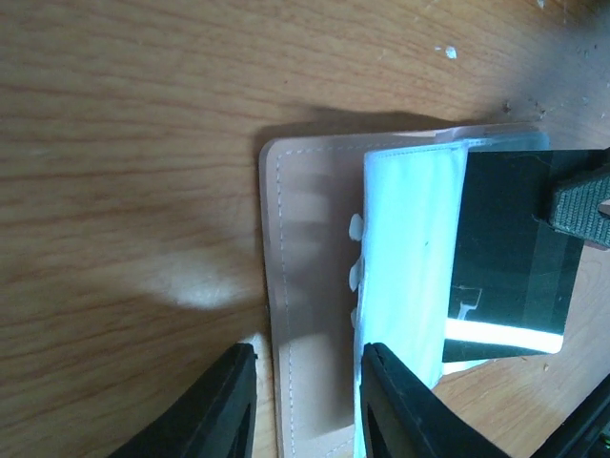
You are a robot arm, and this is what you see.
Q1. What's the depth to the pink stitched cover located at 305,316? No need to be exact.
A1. It's roughly 11 cm from the lens.

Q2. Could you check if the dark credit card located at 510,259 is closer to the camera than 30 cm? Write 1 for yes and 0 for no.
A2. 1

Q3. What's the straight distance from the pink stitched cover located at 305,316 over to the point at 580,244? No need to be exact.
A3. My estimate is 12 cm.

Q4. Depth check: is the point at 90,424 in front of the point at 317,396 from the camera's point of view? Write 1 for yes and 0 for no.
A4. 1

